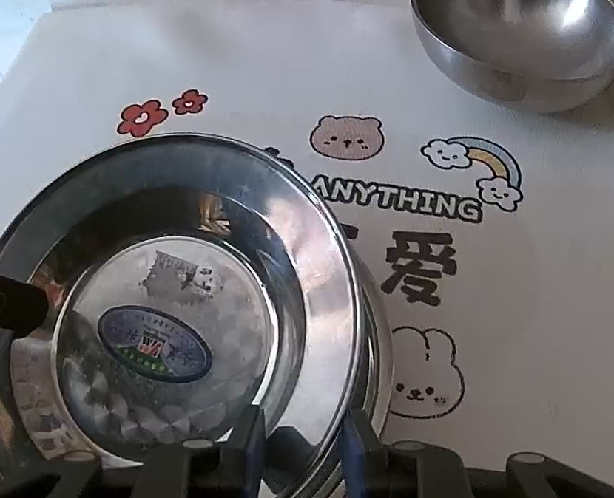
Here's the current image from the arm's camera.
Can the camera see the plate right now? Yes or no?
Yes.

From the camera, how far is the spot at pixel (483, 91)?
Around 26.5 centimeters.

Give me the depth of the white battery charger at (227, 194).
I don't see the white battery charger anywhere in the frame.

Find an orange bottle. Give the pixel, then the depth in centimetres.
I can't see the orange bottle here.

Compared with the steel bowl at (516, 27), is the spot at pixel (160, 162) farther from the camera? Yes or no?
No.

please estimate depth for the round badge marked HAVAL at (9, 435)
I don't see any round badge marked HAVAL in this image.

